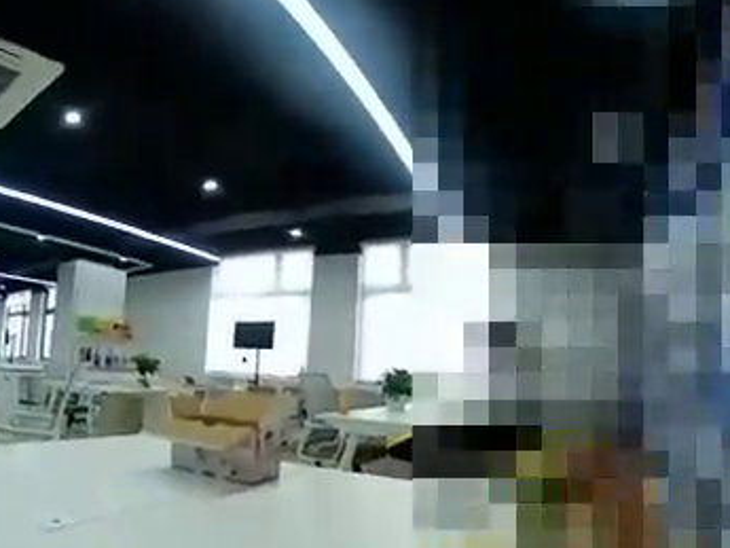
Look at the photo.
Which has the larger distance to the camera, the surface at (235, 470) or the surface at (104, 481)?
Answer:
The surface at (235, 470).
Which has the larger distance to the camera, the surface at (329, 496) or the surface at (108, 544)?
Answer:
The surface at (329, 496).
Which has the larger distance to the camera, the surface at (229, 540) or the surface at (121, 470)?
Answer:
The surface at (121, 470).
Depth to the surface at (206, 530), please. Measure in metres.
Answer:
0.567 m.
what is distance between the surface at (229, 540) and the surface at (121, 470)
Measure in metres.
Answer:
0.456 m.
